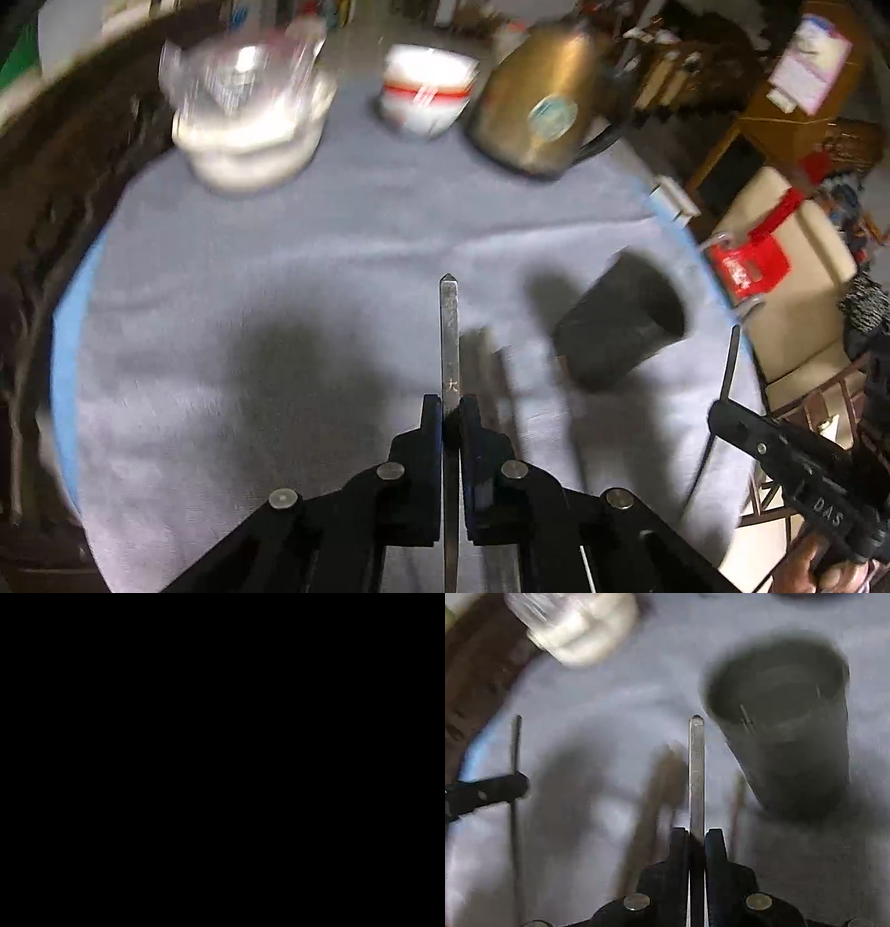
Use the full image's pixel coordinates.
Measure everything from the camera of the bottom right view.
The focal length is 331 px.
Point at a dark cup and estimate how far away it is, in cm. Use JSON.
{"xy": [786, 737], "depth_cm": 14.7}
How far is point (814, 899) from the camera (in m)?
0.177
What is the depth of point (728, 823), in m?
0.234
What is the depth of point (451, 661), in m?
0.457
